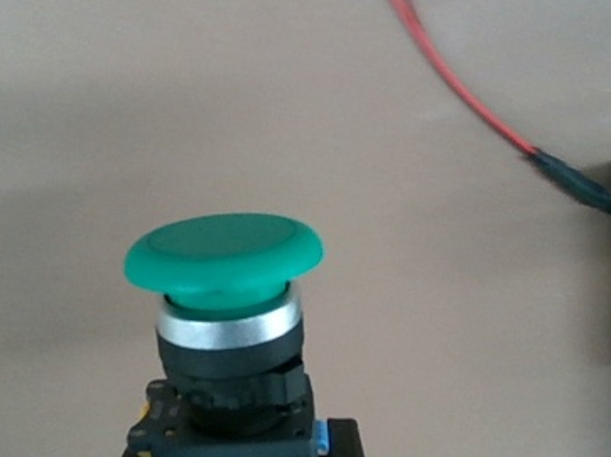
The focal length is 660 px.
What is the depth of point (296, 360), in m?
0.133
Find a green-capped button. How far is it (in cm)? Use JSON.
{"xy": [211, 263], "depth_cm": 12.5}
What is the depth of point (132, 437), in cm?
13.9
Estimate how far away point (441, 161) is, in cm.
32.1
